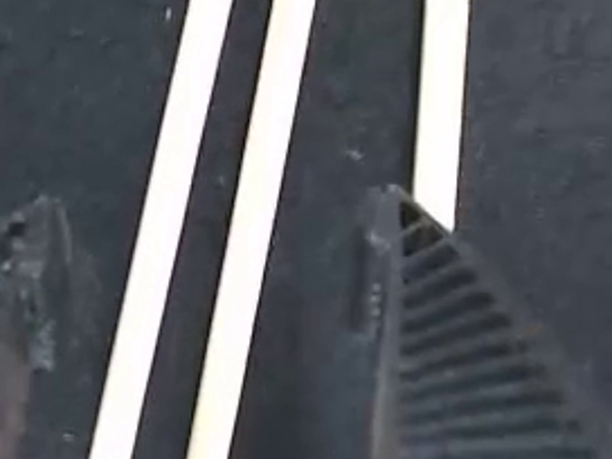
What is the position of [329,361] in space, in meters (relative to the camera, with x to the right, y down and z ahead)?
(0.003, 0.019, 0.153)

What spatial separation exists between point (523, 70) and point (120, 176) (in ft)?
0.20

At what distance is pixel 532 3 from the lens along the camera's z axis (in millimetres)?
150

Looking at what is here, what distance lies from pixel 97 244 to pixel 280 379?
0.03m

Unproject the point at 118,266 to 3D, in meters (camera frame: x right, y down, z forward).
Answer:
(-0.026, 0.005, 0.144)

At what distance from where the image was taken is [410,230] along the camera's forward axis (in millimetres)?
121

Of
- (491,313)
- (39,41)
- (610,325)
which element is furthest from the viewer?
(610,325)

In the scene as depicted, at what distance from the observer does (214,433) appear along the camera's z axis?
15.1 centimetres

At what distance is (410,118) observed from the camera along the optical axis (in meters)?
0.15

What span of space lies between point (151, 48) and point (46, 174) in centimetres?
2.3

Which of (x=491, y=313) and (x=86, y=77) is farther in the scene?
(x=86, y=77)

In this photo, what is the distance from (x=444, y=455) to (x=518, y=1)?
0.259ft

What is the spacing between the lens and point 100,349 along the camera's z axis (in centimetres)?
14.6

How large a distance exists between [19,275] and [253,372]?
0.05 m

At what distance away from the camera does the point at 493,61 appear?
0.493ft

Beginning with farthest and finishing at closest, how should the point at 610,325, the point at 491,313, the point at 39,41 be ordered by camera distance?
the point at 610,325, the point at 39,41, the point at 491,313

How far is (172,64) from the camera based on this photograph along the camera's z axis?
14.1 centimetres

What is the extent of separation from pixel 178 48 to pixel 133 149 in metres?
0.02

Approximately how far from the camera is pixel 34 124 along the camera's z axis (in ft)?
0.45

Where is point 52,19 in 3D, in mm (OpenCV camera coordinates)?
(-35, -29, 136)

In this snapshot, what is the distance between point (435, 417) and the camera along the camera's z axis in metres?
0.10

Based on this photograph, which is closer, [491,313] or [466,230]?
[491,313]

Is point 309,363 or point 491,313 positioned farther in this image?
point 309,363
